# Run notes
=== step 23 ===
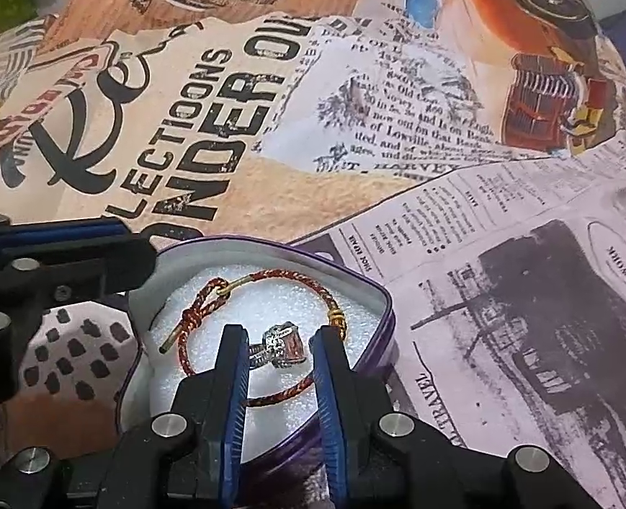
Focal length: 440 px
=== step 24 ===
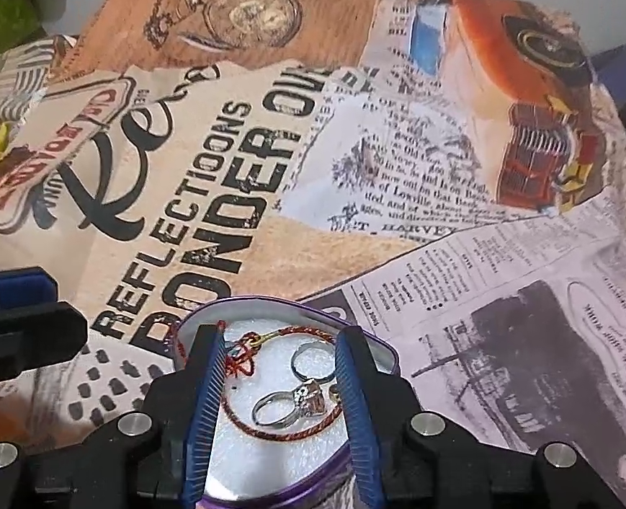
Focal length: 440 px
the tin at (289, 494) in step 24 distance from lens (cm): 14.6
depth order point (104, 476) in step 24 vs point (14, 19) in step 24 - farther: point (14, 19) in step 24
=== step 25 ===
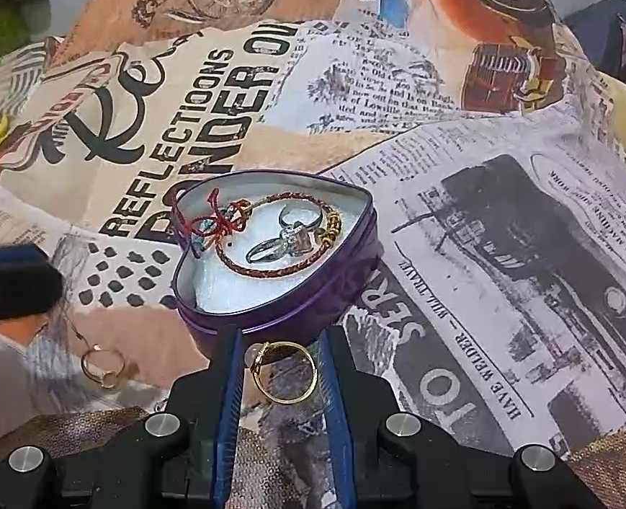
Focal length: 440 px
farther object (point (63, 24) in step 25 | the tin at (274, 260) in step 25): point (63, 24) in step 25
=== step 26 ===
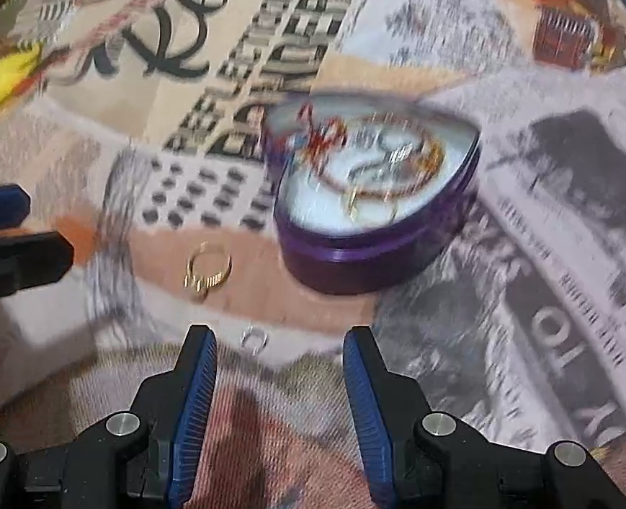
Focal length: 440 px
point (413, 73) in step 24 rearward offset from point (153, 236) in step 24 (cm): 24.2
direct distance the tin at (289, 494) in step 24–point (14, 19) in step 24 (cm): 180.7
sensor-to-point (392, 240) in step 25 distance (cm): 23.1
